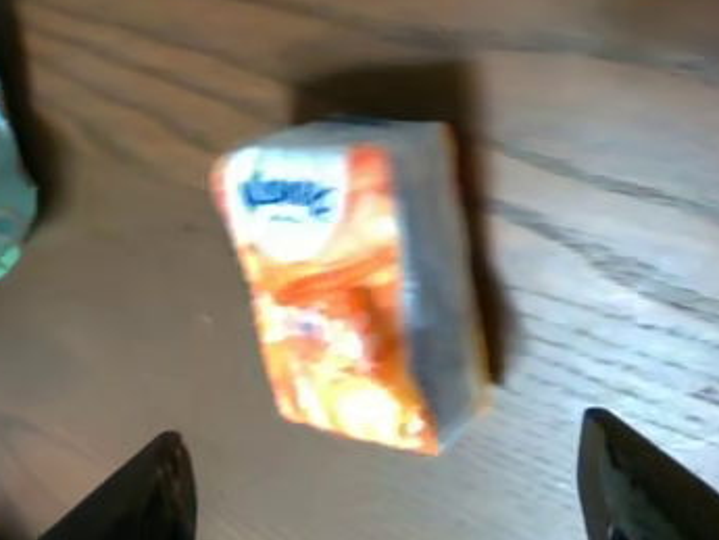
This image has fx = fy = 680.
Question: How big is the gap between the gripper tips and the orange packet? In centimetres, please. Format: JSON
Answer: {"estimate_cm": 5.5}

